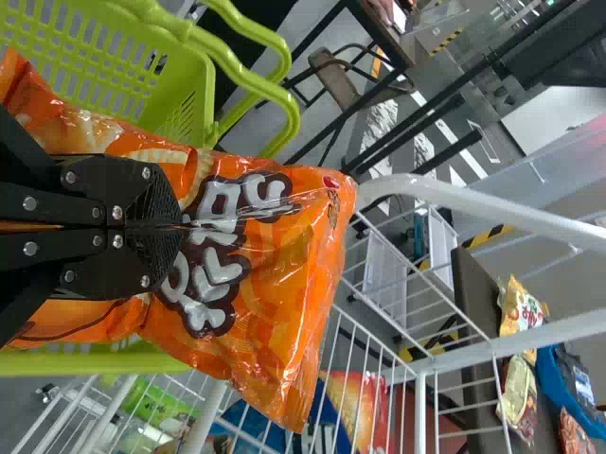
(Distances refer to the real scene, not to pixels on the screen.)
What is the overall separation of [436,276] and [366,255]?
0.49 metres

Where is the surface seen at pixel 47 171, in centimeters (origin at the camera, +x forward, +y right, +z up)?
(10.6, -7.4, 1.5)

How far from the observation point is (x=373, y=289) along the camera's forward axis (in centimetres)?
203.6

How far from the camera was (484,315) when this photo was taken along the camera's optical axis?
1.21m

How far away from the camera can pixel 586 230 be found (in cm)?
30.3

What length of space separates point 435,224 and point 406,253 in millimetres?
695

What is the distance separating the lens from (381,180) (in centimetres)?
32.3

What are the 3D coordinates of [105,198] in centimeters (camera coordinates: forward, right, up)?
(12.6, -6.9, 0.9)

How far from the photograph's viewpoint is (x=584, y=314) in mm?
362

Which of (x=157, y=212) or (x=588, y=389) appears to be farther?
(x=588, y=389)

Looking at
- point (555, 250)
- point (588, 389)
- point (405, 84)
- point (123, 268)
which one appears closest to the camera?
point (123, 268)

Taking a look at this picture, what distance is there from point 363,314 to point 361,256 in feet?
1.19

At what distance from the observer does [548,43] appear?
5.419 feet

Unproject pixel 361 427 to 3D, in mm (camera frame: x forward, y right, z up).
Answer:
(379, 55, -209)

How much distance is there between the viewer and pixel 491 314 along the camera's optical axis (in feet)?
4.09

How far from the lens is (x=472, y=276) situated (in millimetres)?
1305

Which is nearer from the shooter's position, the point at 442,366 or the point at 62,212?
the point at 62,212

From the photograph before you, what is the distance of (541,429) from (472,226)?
1.45 m

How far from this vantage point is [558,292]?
1.55 m

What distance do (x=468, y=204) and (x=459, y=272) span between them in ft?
3.45

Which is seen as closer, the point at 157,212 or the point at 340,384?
the point at 157,212

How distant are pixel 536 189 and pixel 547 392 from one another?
3.761 feet

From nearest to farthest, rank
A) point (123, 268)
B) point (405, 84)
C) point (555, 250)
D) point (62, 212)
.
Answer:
1. point (62, 212)
2. point (123, 268)
3. point (555, 250)
4. point (405, 84)
